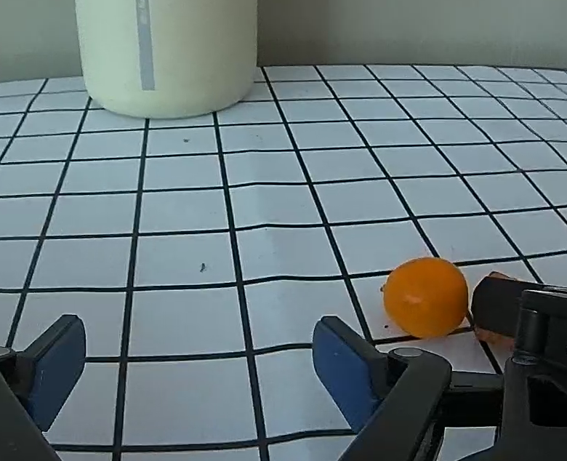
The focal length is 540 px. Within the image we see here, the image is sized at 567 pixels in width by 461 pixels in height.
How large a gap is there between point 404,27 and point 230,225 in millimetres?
325

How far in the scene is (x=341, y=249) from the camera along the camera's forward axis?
0.837 feet

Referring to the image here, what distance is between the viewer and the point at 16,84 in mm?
413

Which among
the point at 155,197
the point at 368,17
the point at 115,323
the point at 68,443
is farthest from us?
the point at 368,17

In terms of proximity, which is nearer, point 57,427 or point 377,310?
point 57,427

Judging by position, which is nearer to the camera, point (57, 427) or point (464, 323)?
point (57, 427)

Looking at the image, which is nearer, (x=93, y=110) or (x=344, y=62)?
(x=93, y=110)

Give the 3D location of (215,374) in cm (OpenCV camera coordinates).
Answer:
(-2.3, 5.2, 19.0)

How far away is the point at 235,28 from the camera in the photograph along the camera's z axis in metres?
0.351

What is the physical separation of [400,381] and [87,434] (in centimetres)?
11.8

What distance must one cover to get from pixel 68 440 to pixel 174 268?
9.6 centimetres

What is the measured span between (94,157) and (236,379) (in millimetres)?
187

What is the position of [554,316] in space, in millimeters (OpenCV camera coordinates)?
(57, 18, 103)

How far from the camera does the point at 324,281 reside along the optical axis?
0.775 feet

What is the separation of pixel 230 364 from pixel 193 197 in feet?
0.380

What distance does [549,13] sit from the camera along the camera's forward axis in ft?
1.641

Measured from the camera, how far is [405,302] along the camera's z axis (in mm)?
199

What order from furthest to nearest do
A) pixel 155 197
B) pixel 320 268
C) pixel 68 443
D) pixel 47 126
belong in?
pixel 47 126 > pixel 155 197 > pixel 320 268 > pixel 68 443

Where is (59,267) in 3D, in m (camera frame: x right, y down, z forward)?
(-0.100, 0.018, 0.230)

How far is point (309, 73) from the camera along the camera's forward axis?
0.446 m

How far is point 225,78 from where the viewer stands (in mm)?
363

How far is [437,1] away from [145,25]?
0.302m

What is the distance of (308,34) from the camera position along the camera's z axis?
0.477 m
